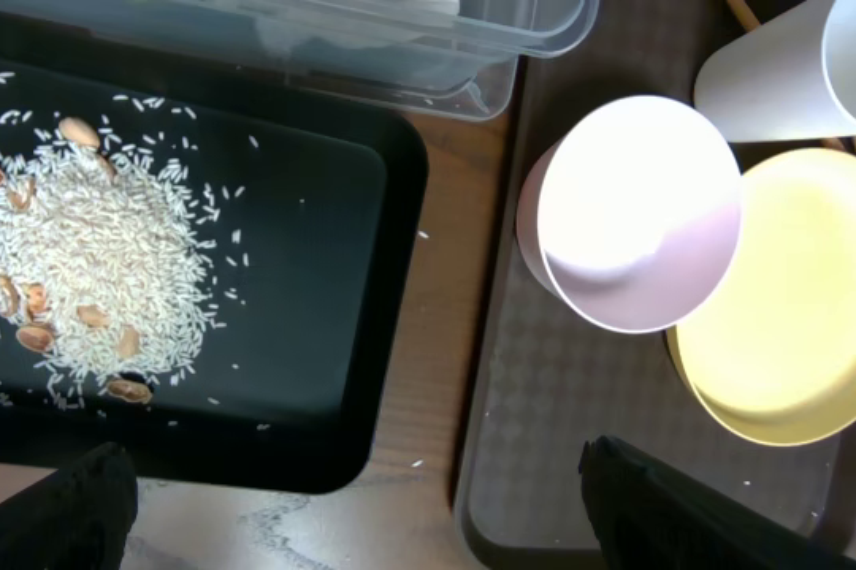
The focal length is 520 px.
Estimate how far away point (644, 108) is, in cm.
25.6
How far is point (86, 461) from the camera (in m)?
0.084
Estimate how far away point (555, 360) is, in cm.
30.9
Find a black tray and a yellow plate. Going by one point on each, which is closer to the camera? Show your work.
Black tray: pixel (327, 227), depth ≈ 27.7 cm
Yellow plate: pixel (764, 347), depth ≈ 33.3 cm
Compare the depths: 27.7 < 33.3
Closer to the camera: black tray
